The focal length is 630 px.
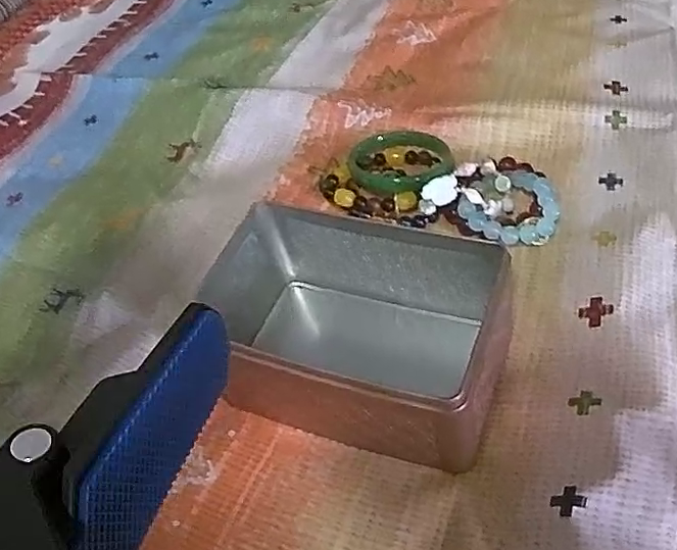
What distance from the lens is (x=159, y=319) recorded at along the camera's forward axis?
37.3cm

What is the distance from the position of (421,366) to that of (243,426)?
9.9 cm

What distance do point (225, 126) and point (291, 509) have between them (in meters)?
0.310

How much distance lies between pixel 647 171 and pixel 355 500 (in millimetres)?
280

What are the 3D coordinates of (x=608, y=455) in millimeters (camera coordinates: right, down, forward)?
(117, 88, 262)

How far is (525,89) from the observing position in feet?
1.511

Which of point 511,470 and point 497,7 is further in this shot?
point 497,7

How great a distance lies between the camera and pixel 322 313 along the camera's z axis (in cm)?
36.0

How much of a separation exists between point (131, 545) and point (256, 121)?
43.2 centimetres

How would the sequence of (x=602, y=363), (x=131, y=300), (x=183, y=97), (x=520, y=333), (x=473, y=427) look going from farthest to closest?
(x=183, y=97) > (x=131, y=300) > (x=520, y=333) > (x=602, y=363) > (x=473, y=427)

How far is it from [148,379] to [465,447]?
0.198 metres

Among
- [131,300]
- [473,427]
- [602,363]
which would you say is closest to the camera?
[473,427]

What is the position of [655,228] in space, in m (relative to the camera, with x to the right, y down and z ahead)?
(0.192, -0.024, 0.349)

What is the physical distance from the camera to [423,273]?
323 millimetres

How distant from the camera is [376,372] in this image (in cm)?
32.8

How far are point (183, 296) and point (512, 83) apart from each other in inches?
11.82

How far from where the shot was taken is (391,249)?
321mm

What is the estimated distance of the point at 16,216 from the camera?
0.469 m

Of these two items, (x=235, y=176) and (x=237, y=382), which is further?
(x=235, y=176)

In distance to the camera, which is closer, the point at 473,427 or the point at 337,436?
the point at 473,427

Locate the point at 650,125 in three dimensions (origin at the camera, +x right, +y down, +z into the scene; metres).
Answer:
(0.220, -0.103, 0.396)

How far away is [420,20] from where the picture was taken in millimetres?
560

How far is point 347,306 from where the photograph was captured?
360 mm
